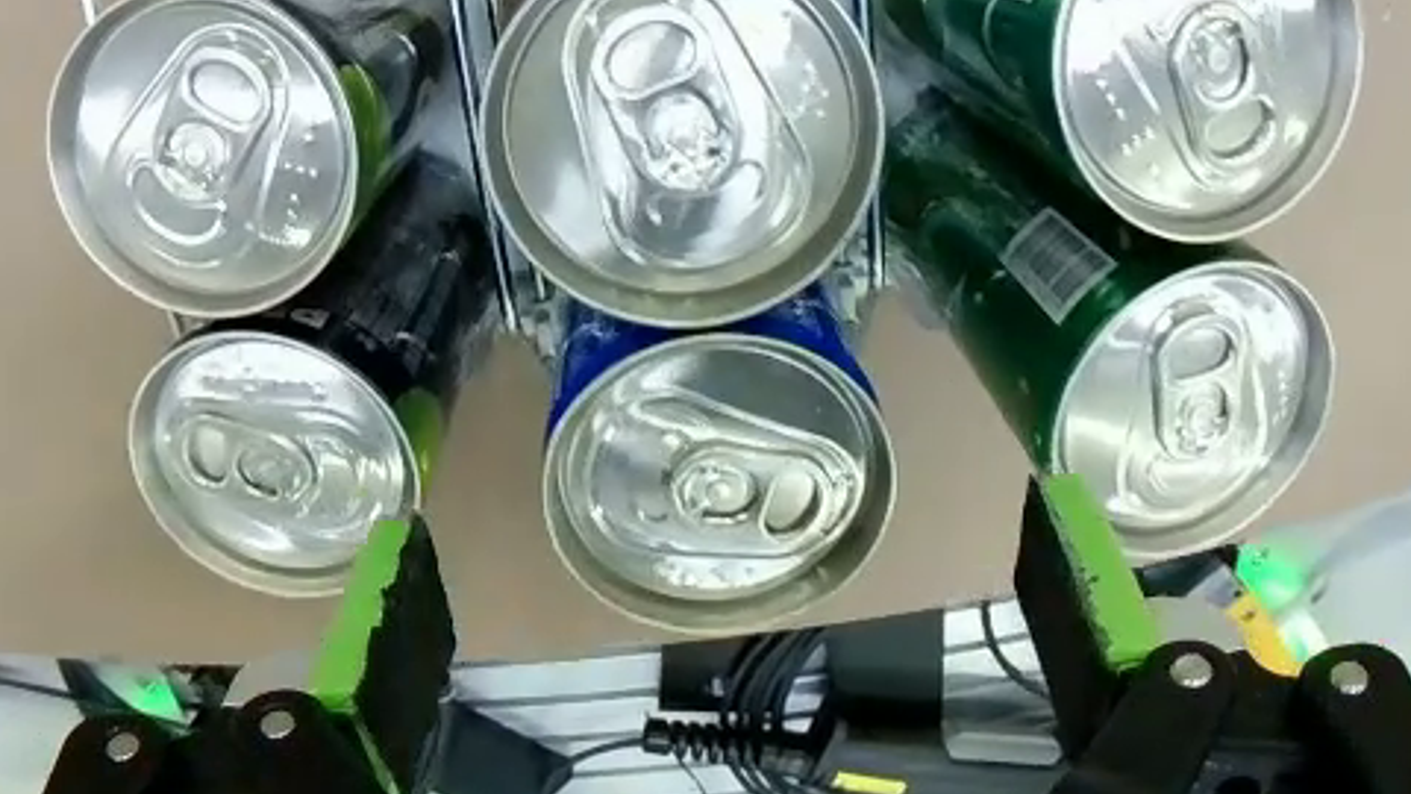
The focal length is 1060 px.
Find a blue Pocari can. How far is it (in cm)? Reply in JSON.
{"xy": [718, 463], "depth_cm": 15.0}
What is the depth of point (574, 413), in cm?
14.7
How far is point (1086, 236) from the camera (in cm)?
16.3
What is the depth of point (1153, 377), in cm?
14.8
